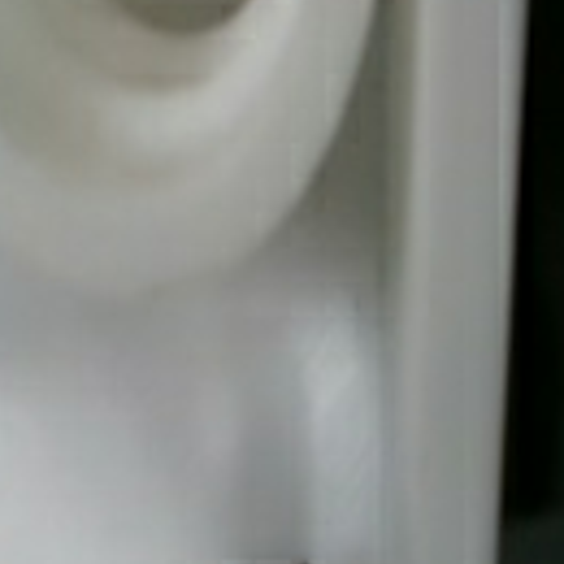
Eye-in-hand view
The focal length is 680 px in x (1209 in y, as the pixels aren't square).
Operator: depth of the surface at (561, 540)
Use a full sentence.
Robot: The depth of the surface at (561, 540) is 9.1cm.
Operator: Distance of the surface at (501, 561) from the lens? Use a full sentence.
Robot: The camera is separated from the surface at (501, 561) by 9.2cm.
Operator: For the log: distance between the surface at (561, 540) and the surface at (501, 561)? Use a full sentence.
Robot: A straight line from the surface at (561, 540) to the surface at (501, 561) would be 0.9cm long.
